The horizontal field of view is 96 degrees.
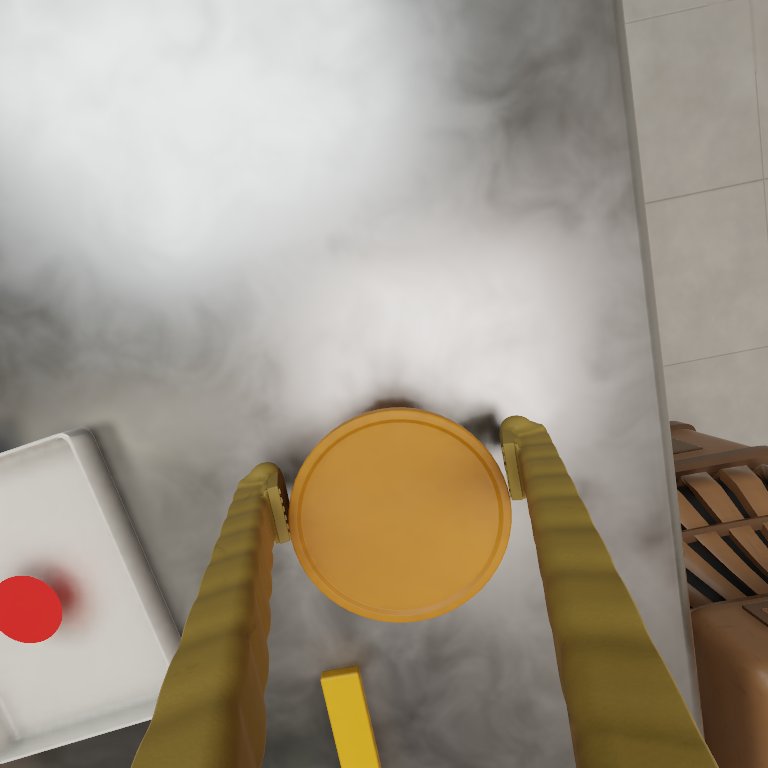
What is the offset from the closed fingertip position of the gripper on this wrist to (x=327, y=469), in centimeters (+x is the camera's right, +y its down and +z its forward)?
(-3.7, -0.8, -3.7)

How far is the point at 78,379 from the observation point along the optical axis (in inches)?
9.74

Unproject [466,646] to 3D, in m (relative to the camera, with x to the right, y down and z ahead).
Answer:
(0.064, 0.204, 0.267)

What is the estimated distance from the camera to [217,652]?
0.083 meters

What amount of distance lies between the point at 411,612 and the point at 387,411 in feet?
0.387

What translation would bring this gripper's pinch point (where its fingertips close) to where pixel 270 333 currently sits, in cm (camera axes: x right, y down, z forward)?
(-8.6, -9.1, 1.6)

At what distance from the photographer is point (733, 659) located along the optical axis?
46.7cm

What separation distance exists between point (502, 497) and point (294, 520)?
11.5cm

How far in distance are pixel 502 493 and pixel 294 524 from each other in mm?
116

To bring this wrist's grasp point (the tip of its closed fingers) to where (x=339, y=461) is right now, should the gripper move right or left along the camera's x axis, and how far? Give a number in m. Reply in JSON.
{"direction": "left", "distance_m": 0.031}

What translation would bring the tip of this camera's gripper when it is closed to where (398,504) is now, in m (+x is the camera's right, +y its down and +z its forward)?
(0.002, 0.011, -0.036)

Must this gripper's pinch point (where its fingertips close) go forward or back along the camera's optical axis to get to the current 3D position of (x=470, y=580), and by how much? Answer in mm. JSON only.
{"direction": "back", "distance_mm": 31}

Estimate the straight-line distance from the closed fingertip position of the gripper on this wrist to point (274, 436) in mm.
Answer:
91

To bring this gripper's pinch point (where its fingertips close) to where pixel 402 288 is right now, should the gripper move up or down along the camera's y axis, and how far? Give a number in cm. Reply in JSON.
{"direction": "up", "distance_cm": 12.2}

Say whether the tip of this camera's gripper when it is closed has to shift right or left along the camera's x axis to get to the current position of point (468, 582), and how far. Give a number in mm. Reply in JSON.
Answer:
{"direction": "right", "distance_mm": 42}

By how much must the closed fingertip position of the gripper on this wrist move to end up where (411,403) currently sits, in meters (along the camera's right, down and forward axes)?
(0.014, -0.042, 0.020)

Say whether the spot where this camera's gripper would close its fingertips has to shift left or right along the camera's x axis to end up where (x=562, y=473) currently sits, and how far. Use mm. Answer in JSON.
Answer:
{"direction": "right", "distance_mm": 68}

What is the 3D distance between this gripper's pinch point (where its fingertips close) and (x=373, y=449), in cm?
4.5

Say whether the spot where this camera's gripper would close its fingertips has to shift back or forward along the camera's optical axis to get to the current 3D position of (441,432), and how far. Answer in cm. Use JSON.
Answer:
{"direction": "back", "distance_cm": 4.0}

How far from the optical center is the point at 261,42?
22.3cm
